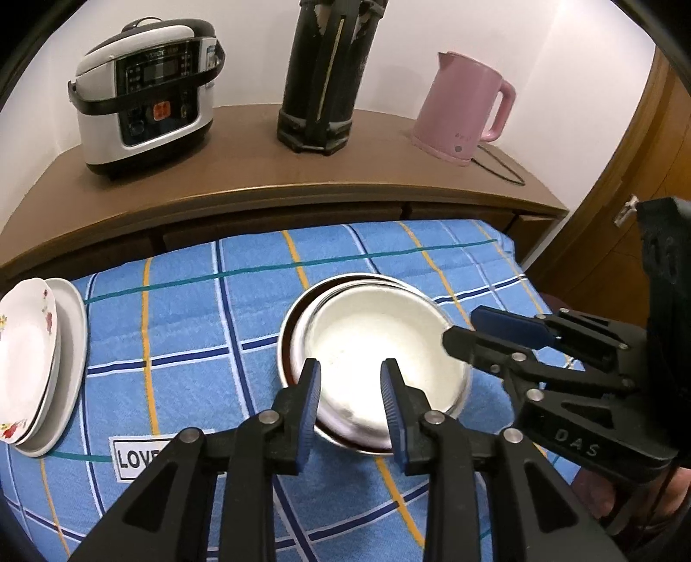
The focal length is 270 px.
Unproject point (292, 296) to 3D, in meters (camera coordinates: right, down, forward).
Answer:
(-0.050, 0.001, 0.233)

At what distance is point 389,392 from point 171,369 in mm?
169

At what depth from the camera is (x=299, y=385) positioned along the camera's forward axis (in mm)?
95

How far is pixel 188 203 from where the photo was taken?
223 mm

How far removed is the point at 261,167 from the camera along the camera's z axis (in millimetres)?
276

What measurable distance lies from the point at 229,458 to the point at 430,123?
1.761 ft

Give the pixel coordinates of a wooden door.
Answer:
[639, 182]

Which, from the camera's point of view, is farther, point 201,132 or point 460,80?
point 460,80

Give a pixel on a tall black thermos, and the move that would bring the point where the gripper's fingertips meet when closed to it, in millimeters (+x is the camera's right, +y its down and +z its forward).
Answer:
(324, 74), offset (-27, -286, 93)

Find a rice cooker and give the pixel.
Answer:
[147, 95]

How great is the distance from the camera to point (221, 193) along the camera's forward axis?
234 millimetres

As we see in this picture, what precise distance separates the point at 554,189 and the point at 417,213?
0.665 meters

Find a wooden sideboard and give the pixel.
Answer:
[259,173]

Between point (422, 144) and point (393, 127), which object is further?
point (393, 127)

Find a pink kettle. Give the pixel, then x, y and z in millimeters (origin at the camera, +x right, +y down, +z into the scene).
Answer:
(462,108), at (206, -337, 359)

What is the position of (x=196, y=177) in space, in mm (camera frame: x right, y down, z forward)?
(-171, -134, 243)

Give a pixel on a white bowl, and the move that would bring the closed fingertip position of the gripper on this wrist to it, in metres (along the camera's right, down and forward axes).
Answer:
(376,346), offset (0.019, -0.001, 0.043)

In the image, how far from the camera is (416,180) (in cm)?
34.1

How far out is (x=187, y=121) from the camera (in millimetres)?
222

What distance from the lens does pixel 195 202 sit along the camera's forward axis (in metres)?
0.227

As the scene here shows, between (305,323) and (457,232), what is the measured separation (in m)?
0.303

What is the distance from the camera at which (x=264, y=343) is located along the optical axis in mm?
201

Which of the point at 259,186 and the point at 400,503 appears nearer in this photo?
the point at 400,503
